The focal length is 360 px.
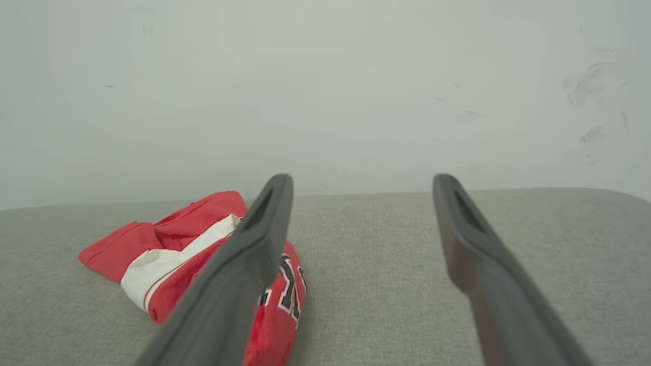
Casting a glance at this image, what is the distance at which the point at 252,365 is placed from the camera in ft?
0.69

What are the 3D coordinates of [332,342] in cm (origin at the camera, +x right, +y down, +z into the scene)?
(0.5, 12.0, 27.3)

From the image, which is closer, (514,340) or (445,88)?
(514,340)

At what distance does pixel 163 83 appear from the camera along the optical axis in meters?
0.66

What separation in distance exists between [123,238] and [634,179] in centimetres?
80.0

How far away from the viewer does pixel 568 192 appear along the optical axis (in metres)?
0.45

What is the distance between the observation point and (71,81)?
0.69 meters

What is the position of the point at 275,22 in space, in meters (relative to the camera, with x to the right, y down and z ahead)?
(-0.084, -0.267, 0.584)

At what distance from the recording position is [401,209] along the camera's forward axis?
445mm

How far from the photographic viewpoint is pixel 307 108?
0.63 meters

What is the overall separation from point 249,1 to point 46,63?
16.54 inches

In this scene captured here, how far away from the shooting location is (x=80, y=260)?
39.8 centimetres

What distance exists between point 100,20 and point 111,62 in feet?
0.24

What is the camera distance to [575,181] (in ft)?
1.98

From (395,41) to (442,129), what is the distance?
17.2 cm

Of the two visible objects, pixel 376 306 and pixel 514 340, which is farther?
pixel 376 306

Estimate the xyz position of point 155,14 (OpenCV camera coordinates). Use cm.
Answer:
(-29.1, -28.9, 61.4)

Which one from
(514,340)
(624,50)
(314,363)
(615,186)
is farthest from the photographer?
(615,186)

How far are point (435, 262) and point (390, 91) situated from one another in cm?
35.0

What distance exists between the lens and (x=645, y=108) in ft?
1.74

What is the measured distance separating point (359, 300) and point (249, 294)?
0.792 ft

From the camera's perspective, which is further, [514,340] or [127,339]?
[127,339]

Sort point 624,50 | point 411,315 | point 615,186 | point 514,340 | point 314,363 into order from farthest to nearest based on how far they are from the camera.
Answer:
point 615,186, point 624,50, point 411,315, point 314,363, point 514,340
